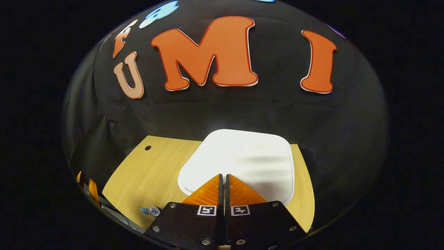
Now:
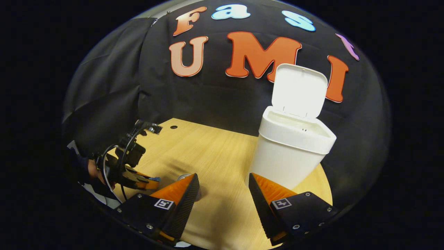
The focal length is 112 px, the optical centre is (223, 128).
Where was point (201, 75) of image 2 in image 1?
[147, 95]
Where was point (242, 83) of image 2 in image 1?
[189, 95]
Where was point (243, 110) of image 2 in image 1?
[202, 122]
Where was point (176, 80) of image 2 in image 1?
[132, 103]
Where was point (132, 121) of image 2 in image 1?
[114, 149]
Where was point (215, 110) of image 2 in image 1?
[177, 126]
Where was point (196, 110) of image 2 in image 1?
[161, 127]
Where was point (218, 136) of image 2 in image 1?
[186, 152]
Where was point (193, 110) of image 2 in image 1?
[159, 128]
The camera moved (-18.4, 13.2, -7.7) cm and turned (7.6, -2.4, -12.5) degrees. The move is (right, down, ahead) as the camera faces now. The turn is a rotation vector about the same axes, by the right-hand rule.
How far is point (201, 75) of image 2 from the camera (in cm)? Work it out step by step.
Match in image 1: (147, 95)
Lens distortion: too large to triangulate
Depth by eye ≈ 54.5 cm
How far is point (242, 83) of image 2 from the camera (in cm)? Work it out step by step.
Match in image 1: (189, 95)
Lens distortion: too large to triangulate
Depth by eye ≈ 50.1 cm
